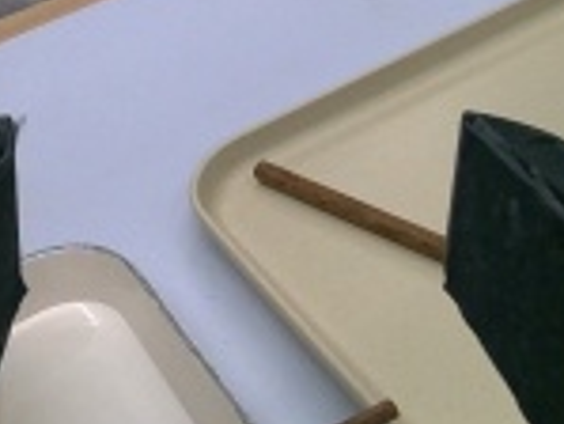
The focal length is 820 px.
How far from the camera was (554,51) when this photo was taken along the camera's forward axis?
0.329m

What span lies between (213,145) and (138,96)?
63 millimetres

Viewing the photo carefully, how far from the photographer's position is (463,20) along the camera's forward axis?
366 millimetres

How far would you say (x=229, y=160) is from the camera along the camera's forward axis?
297mm

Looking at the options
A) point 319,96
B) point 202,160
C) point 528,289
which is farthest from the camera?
point 319,96

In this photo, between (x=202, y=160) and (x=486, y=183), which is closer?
(x=486, y=183)

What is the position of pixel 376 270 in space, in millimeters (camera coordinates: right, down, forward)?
(26, 17, 251)

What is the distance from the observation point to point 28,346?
0.249m

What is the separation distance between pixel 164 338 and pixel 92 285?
0.133 ft

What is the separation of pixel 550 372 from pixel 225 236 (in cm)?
17.4

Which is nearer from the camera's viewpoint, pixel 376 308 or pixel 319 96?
pixel 376 308

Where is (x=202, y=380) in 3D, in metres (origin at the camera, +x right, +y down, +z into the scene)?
(-0.021, 0.042, 0.212)

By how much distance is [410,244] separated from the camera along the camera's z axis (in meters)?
0.254

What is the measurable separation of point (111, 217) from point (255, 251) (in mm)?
64

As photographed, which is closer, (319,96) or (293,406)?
(293,406)

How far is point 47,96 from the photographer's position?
0.382 meters

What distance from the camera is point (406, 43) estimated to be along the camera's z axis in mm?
359

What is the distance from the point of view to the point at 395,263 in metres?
0.252

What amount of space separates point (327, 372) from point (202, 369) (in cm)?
3.6

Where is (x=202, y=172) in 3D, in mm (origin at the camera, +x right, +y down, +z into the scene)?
(-28, -14, 286)

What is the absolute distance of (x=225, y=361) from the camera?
9.28 inches

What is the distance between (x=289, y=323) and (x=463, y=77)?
0.143 meters

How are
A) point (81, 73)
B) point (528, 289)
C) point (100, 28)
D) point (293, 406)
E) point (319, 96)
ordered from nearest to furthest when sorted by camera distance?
point (528, 289), point (293, 406), point (319, 96), point (81, 73), point (100, 28)
